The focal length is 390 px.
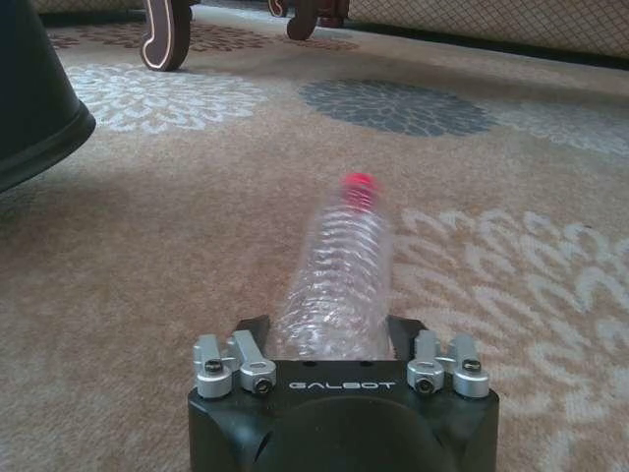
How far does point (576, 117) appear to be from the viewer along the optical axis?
0.776 m

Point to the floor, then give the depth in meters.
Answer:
(177,246), 0.312 meters

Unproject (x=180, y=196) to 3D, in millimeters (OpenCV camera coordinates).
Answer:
(-127, -42, 378)

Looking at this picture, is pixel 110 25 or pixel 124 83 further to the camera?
pixel 110 25

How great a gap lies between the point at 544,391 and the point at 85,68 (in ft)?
2.972

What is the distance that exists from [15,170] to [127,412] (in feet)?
0.587

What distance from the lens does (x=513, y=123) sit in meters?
0.695

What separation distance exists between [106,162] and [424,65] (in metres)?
1.000

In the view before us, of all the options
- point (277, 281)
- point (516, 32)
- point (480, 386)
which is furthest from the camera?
point (516, 32)

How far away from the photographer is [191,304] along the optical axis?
0.260 metres

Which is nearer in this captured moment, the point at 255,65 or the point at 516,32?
the point at 255,65

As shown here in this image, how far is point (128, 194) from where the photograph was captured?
373 millimetres

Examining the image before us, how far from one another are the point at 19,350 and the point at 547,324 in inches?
13.42

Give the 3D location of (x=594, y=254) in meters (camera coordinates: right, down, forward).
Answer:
(0.266, 0.015, 0.356)

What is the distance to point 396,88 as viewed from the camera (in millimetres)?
851

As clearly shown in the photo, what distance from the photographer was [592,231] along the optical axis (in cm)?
39.2

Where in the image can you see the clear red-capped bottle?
(339, 285)

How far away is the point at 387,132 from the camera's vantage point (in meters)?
0.594

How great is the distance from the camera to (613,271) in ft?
1.097
